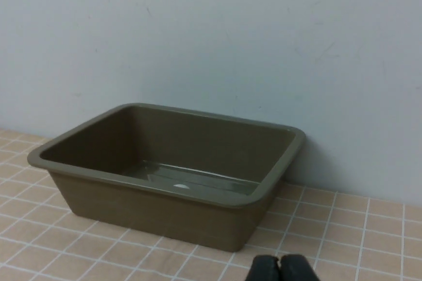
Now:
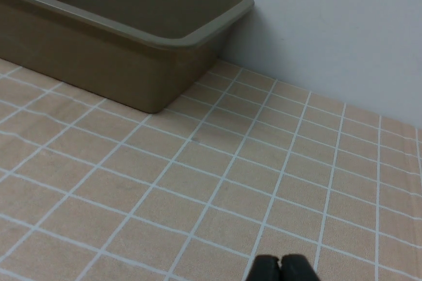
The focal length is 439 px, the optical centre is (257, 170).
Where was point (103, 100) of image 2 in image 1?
[196, 247]
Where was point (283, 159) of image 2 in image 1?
[353, 277]
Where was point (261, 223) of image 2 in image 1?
out of view
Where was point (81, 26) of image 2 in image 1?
[174, 197]
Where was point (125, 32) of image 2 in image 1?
[207, 199]
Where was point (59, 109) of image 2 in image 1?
[163, 263]
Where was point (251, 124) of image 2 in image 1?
[320, 244]
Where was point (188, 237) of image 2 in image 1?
out of view
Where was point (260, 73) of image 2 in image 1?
[321, 187]
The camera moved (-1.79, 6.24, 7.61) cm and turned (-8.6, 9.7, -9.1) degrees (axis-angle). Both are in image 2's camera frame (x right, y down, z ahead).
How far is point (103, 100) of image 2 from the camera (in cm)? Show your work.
Match in image 1: (196, 247)
Lens distortion: small
With the camera's turn undone = (196, 247) rotated by (8.6, -9.7, 9.1) degrees = (113, 165)
Shift in y = 165 - 100 = 65 px
Pixels from centre = 165 - 170 = -5 px
Depth = (focal length * move down - pixels from centre * move ahead) / shift = (439 * 6.24 - (-5) * 7.61) / 65 = (2739.36 - (-38.05)) / 65 = 2777.41 / 65 = 42.7 cm
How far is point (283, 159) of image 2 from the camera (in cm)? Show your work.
Match in image 1: (353, 277)
Lens distortion: small
With the camera's turn undone = (353, 277) rotated by (8.6, -9.7, 9.1) degrees = (264, 215)
Shift in y = 215 - 159 = 56 px
Pixels from centre = 215 - 170 = 45 px
Depth = (focal length * move down - pixels from centre * move ahead) / shift = (439 * 6.24 - 45 * 7.61) / 56 = (2739.36 - 342.45) / 56 = 2396.91 / 56 = 42.8 cm
